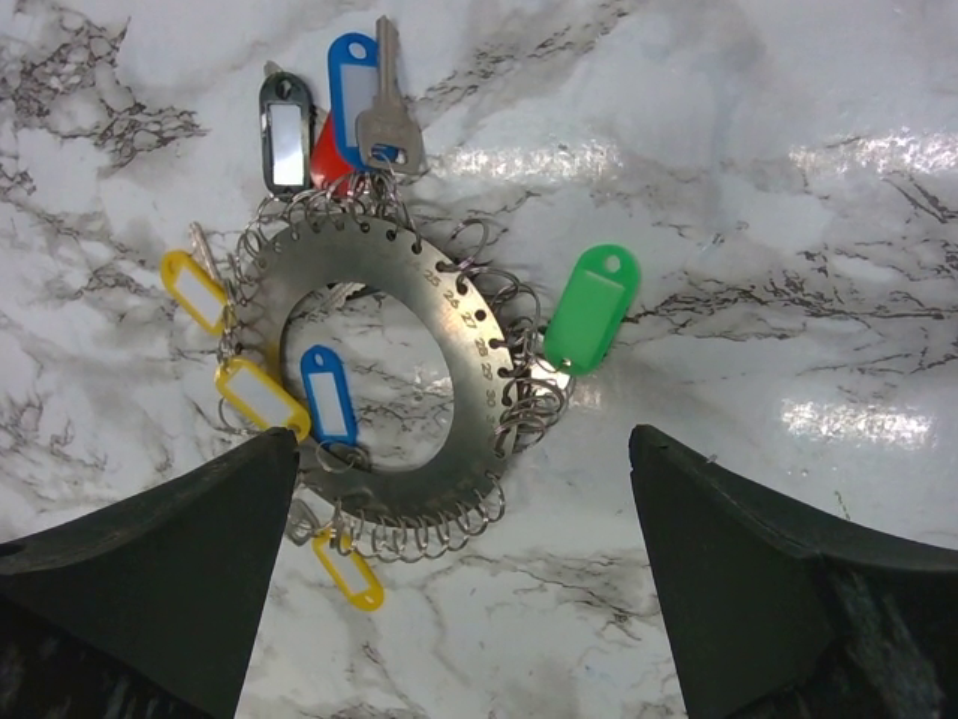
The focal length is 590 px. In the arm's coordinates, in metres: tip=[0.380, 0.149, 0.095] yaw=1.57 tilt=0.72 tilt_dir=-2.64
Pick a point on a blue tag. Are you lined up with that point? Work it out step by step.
Blue tag: at (324, 375)
Where the gripper would land if lowered straight down: (546, 367)
Gap right in the picture ≈ -0.102 m
Gap up in the picture ≈ -0.014 m
Picture right, in the arm's axes = (cos(yaw), sin(yaw)) = (cos(1.57), sin(1.57)) = (0.001, 1.000)
Picture up, in the arm's axes = (-sin(yaw), cos(yaw)) = (-1.000, 0.001)
Move = gap right × picture right + gap up × picture up = -0.102 × (0.001, 1.000) + (-0.014) × (-1.000, 0.001) = (0.014, -0.102) m
New position = tip + move = (0.380, 0.149) + (0.014, -0.102) = (0.394, 0.047) m
Length of the move = √(0.014² + (-0.102)²) = 0.103 m
Lined up (within 0.02 m)? 0.103 ≥ 0.02, so no
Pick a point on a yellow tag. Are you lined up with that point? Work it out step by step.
Yellow tag: at (184, 277)
Where the gripper would land if lowered straight down: (546, 367)
Gap right in the picture ≈ -0.176 m
Gap up in the picture ≈ 0.027 m
Picture right, in the arm's axes = (cos(yaw), sin(yaw)) = (cos(1.57), sin(1.57)) = (0.001, 1.000)
Picture up, in the arm's axes = (-sin(yaw), cos(yaw)) = (-1.000, 0.001)
Move = gap right × picture right + gap up × picture up = -0.176 × (0.001, 1.000) + 0.027 × (-1.000, 0.001) = (-0.027, -0.176) m
New position = tip + move = (0.380, 0.149) + (-0.027, -0.176) = (0.353, -0.027) m
Length of the move = √((-0.027)² + (-0.176)²) = 0.178 m
Lined up (within 0.02 m)? 0.178 ≥ 0.02, so no
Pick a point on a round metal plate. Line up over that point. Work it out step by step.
Round metal plate: at (370, 253)
Where the gripper would land if lowered straight down: (546, 367)
Gap right in the picture ≈ -0.067 m
Gap up in the picture ≈ 0.040 m
Picture right, in the arm's axes = (cos(yaw), sin(yaw)) = (cos(1.57), sin(1.57)) = (0.001, 1.000)
Picture up, in the arm's axes = (-sin(yaw), cos(yaw)) = (-1.000, 0.001)
Move = gap right × picture right + gap up × picture up = -0.067 × (0.001, 1.000) + 0.040 × (-1.000, 0.001) = (-0.040, -0.067) m
New position = tip + move = (0.380, 0.149) + (-0.040, -0.067) = (0.340, 0.082) m
Length of the move = √((-0.040)² + (-0.067)²) = 0.078 m
Lined up to begin with (within 0.02 m)? 0.078 ≥ 0.02, so no
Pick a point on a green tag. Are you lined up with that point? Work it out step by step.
Green tag: at (603, 283)
Where the gripper would land if lowered straight down: (546, 367)
Gap right in the picture ≈ 0.020 m
Gap up in the picture ≈ 0.031 m
Picture right, in the arm's axes = (cos(yaw), sin(yaw)) = (cos(1.57), sin(1.57)) = (0.001, 1.000)
Picture up, in the arm's axes = (-sin(yaw), cos(yaw)) = (-1.000, 0.001)
Move = gap right × picture right + gap up × picture up = 0.020 × (0.001, 1.000) + 0.031 × (-1.000, 0.001) = (-0.031, 0.020) m
New position = tip + move = (0.380, 0.149) + (-0.031, 0.020) = (0.349, 0.169) m
Length of the move = √((-0.031)² + 0.020²) = 0.037 m
Lined up (within 0.02 m)? 0.037 ≥ 0.02, so no
